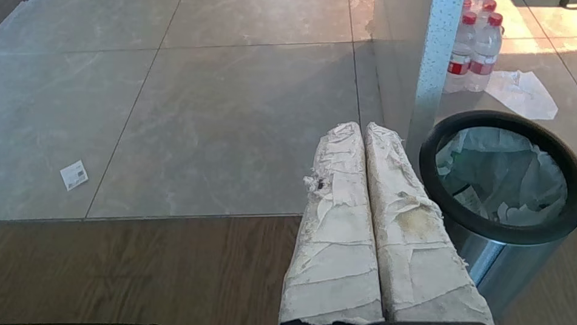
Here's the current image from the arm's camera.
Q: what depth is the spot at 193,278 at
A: Approx. 789 mm.
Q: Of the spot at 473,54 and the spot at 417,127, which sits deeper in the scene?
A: The spot at 473,54.
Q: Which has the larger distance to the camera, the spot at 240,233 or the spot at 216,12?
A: The spot at 216,12.
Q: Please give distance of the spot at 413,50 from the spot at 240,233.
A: Approx. 503 mm.
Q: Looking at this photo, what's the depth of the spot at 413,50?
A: Approx. 586 mm.
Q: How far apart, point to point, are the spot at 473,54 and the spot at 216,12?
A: Approx. 888 mm.
